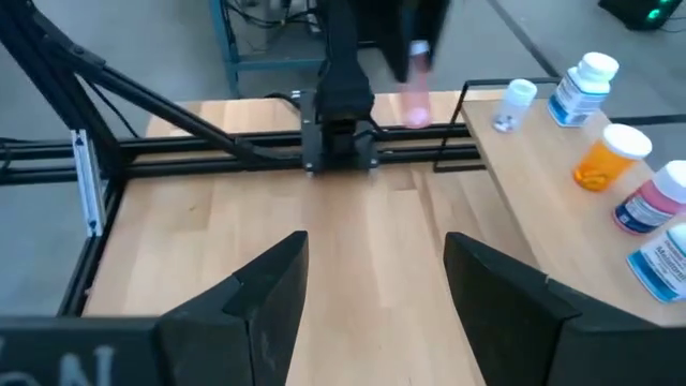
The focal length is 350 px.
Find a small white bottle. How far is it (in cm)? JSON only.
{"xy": [520, 92], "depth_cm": 41.5}
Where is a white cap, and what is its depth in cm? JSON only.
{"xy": [627, 143], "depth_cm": 34.8}
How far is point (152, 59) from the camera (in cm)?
209.9
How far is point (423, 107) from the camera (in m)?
0.28
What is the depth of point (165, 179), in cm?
57.3
